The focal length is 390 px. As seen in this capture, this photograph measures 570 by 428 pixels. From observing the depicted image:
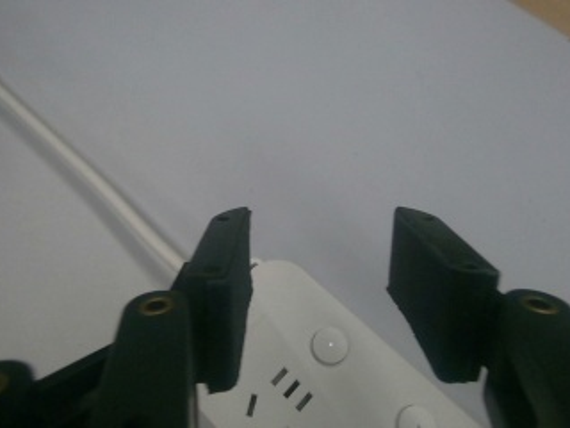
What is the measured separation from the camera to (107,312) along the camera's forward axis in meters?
0.186

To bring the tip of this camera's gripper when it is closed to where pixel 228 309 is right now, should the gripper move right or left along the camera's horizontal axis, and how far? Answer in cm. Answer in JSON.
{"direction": "left", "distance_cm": 1.8}

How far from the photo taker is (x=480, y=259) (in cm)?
7.6

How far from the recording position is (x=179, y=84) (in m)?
0.268

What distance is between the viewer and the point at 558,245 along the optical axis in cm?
22.3

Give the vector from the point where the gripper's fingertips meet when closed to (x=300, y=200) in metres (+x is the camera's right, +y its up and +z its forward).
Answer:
(0.002, 0.014, 0.114)

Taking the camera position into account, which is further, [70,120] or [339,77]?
[339,77]

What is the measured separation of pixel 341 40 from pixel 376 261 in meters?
0.187

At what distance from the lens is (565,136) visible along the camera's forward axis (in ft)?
0.873

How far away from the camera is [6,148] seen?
9.10 inches

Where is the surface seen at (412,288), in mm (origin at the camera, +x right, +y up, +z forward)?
(29, -17, 90)

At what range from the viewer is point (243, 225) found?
0.312ft

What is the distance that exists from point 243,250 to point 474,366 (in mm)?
53

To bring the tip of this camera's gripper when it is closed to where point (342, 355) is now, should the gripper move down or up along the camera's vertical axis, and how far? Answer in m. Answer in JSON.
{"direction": "down", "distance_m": 0.049}

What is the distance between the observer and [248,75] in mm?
277

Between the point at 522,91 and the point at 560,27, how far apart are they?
0.335 feet

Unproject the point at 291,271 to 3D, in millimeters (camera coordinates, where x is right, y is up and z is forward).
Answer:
(3, -25, 170)

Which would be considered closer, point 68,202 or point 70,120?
point 68,202

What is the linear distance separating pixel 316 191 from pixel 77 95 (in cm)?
17.3

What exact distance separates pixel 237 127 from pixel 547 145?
0.681 feet

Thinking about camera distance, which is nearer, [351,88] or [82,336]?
[82,336]

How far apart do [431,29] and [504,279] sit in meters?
0.216

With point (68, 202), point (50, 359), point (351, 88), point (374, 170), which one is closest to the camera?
point (50, 359)

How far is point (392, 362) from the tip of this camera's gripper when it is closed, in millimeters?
75

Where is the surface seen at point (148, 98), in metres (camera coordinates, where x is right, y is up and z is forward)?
(-0.092, 0.078, 0.259)

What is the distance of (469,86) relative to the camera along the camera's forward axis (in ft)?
0.937

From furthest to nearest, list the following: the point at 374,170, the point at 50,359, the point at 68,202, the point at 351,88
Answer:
1. the point at 351,88
2. the point at 374,170
3. the point at 68,202
4. the point at 50,359
